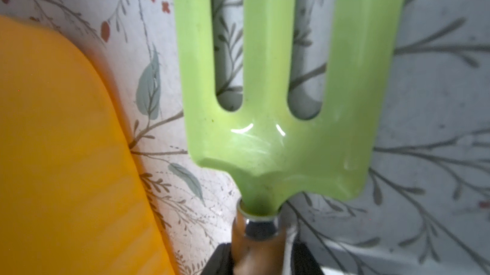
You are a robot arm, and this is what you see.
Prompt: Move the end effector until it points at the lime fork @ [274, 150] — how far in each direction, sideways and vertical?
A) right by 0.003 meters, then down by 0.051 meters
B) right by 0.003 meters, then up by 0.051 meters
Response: B)

